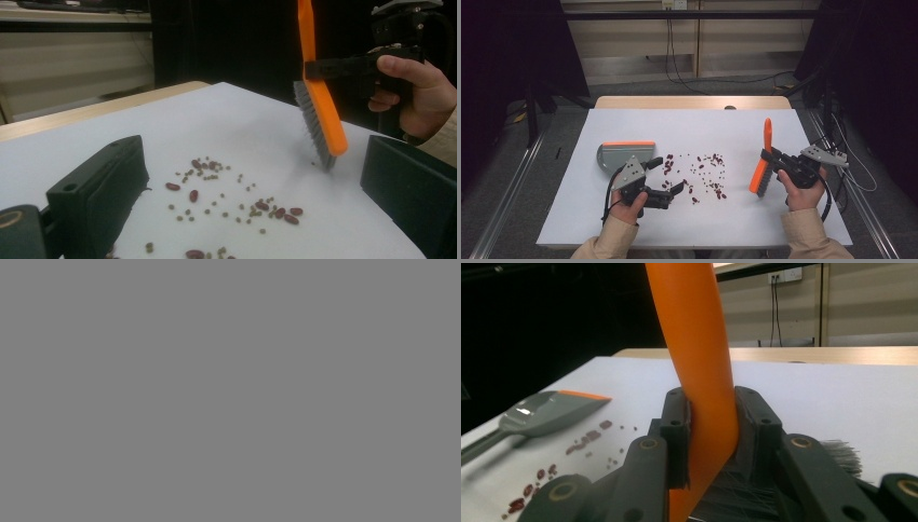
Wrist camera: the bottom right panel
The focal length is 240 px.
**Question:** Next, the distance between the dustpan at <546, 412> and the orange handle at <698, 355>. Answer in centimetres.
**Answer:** 47.1 centimetres.

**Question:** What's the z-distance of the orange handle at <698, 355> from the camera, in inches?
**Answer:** 3.4 inches.

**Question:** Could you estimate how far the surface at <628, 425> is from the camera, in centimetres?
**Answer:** 35.4 centimetres.

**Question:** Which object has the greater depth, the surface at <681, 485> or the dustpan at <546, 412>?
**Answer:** The dustpan at <546, 412>.

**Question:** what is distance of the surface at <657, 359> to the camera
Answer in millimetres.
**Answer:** 553 millimetres.

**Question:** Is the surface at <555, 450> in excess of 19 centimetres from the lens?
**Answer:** Yes.

